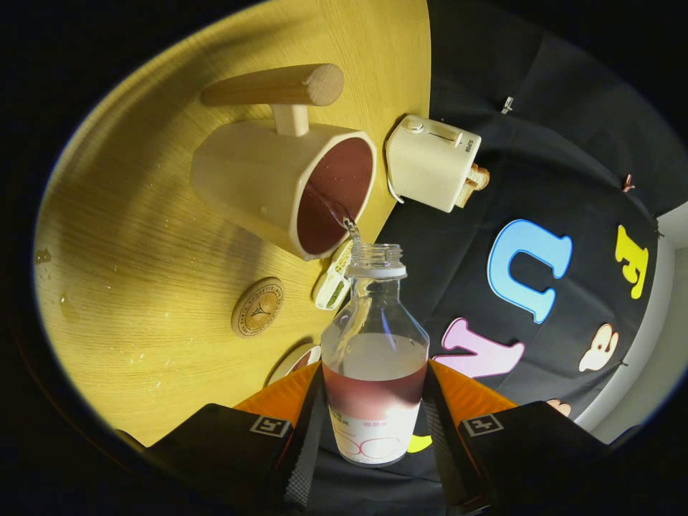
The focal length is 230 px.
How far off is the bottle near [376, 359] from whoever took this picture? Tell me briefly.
About 9.8 cm from the camera.

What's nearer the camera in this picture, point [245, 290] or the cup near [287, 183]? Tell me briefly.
Going with the cup near [287, 183].

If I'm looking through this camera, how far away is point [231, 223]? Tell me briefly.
It's 17.4 cm away.

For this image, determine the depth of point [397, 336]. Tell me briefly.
Depth: 10.2 cm.

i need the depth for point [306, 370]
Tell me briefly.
That's 12.4 cm.

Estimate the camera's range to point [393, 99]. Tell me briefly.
Close to 31.0 cm.

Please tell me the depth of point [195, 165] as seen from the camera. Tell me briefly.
10.6 cm or so.

